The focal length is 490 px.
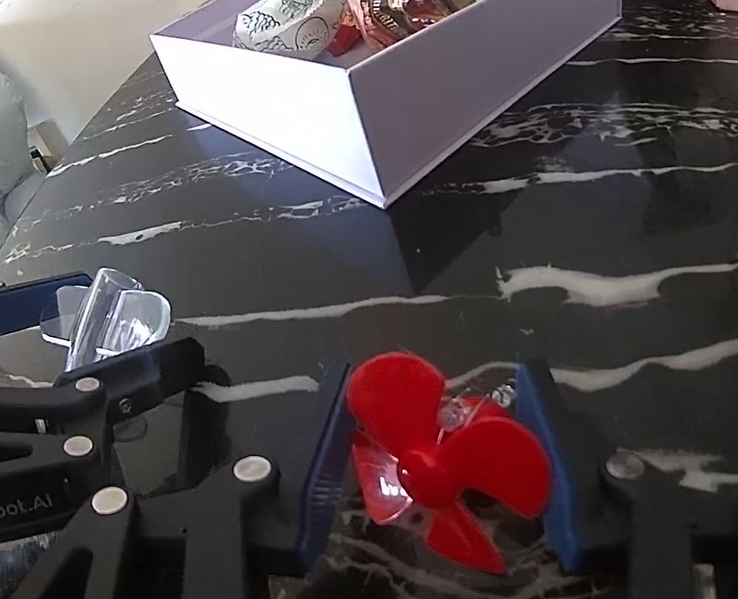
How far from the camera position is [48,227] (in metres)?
0.27

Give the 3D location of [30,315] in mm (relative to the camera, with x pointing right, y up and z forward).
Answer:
(-145, -11, 174)

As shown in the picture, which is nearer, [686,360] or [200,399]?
[686,360]

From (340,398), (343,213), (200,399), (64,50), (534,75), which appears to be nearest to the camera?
(340,398)

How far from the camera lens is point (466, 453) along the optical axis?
3.59 inches

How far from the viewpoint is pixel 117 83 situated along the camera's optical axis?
695 millimetres

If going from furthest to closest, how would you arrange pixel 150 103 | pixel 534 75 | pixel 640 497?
1. pixel 150 103
2. pixel 534 75
3. pixel 640 497

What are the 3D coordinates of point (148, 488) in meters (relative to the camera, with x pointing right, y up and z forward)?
(-0.073, -0.062, 0.141)

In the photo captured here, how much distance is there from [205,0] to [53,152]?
0.48m

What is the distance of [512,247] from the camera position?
0.533 feet

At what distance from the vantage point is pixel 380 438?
102 mm

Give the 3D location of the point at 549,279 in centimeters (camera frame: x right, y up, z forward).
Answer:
(5.7, 0.6, 15.0)

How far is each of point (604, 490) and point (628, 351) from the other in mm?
67

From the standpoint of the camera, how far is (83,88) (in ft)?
2.29

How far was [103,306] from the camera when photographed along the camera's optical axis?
0.16 meters

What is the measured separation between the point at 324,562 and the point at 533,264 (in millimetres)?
112

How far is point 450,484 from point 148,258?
17.8 centimetres

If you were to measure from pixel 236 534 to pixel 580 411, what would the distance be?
9.4cm

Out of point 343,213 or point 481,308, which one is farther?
point 343,213

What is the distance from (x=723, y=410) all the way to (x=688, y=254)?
0.06 m

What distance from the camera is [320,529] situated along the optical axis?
0.262 ft

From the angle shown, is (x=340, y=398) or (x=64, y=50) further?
(x=64, y=50)

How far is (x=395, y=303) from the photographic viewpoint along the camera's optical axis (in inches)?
6.35
